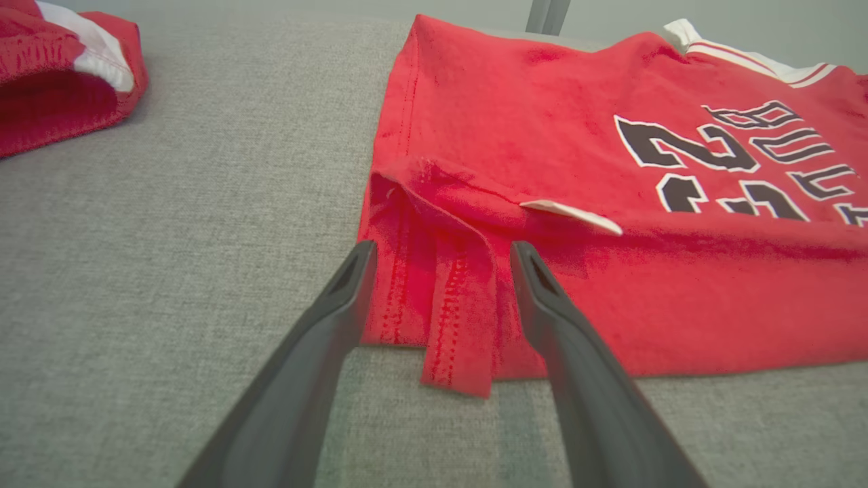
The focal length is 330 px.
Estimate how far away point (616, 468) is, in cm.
5.1
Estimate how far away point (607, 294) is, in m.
0.126
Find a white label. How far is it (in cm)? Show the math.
Location: (570, 212)
Edges: (529, 201), (621, 228)
Apparent size = sqrt((621 - 529)^2 + (228 - 201)^2) = 96 px
Real size: about 3.8 cm
Distance = focal length * real size / apparent size = 330 * 3.8 / 96 = 13.1 cm
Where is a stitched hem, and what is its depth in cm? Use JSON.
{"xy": [448, 325], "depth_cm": 11.3}
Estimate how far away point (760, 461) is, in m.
0.101
